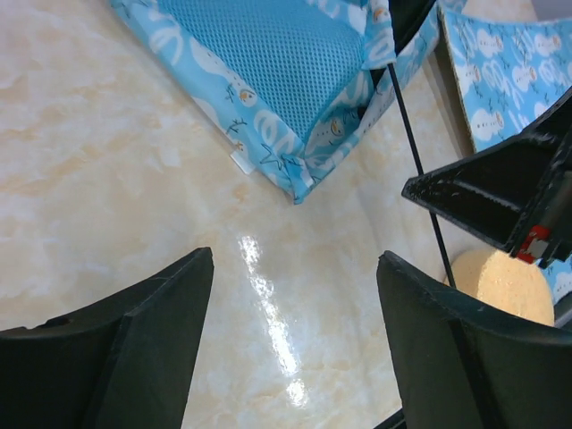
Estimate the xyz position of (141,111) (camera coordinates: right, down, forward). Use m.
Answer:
(-0.104, -0.073, 0.243)

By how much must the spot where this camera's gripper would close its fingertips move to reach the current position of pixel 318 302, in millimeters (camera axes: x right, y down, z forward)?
(21, 49, 124)

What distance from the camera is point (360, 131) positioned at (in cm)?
29.4

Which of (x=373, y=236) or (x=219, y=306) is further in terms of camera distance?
(x=373, y=236)

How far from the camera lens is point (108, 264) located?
21.7 cm

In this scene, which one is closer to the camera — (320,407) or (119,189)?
(119,189)

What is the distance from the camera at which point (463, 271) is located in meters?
0.319

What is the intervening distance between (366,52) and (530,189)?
0.510 ft

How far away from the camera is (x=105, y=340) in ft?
0.224

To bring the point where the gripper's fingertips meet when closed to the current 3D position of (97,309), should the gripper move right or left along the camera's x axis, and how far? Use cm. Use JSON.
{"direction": "left", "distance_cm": 4.8}

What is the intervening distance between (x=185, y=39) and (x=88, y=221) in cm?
13.5

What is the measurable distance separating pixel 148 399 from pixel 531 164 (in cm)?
20.9

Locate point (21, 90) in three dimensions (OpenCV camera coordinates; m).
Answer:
(-0.167, -0.077, 0.214)

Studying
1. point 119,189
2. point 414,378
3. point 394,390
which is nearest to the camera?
point 414,378

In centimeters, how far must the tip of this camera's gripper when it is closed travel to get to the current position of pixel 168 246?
11.9

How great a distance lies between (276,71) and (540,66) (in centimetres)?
39.5

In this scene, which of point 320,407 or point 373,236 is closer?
point 320,407

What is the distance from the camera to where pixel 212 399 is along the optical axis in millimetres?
228

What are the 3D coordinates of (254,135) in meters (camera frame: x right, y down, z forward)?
(-0.027, -0.059, 0.257)

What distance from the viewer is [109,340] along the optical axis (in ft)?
0.227

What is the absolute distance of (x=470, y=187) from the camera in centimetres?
21.3

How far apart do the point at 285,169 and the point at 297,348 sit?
134mm

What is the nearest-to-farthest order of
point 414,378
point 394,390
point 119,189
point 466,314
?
point 466,314, point 414,378, point 119,189, point 394,390

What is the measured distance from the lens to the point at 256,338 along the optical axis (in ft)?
0.813

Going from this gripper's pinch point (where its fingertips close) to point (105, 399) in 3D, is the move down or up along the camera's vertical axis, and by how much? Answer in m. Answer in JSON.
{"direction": "down", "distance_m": 0.018}

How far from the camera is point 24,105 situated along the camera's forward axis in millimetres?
214

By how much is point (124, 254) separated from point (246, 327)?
0.313ft
